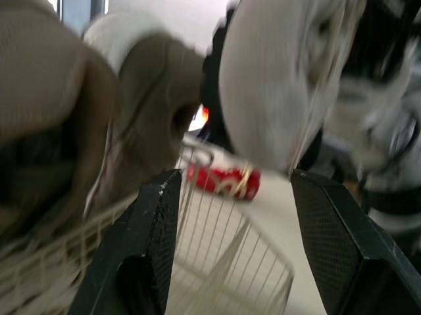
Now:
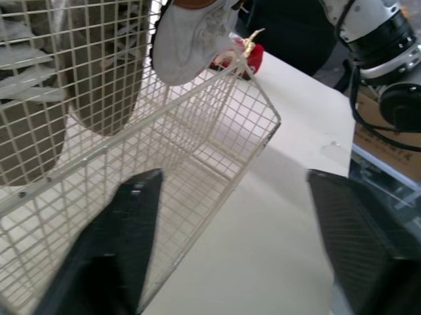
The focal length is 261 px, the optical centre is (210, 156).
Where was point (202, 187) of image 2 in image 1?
out of view
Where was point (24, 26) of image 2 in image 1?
[61, 252]
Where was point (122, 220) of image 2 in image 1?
on the gripper
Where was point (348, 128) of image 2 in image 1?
hidden
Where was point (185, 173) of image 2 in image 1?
out of view
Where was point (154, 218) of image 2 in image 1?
on the gripper
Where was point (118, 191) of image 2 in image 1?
on the gripper
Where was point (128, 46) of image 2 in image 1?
hidden
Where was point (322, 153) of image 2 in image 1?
hidden
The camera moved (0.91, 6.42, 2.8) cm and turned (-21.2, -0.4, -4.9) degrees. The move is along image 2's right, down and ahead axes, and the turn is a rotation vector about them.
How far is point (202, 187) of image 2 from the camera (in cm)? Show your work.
In image 1: out of view, so can't triangulate
Depth ≈ 32.1 cm
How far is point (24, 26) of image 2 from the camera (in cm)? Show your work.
In image 1: (61, 252)
Lens distortion: small
With the camera's turn undone = (61, 252) rotated by (21.2, 0.4, 4.9) degrees = (68, 139)
Parallax in y = 139 - 26 = 113 px
Pixels from centre = 139 - 156 = -17 px
Depth = (focal length * move down - pixels from centre * move ahead) / parallax = (261 * 6.42 - (-17) * 2.8) / 113 = (1675.62 - (-47.6)) / 113 = 1723.22 / 113 = 15.2 cm
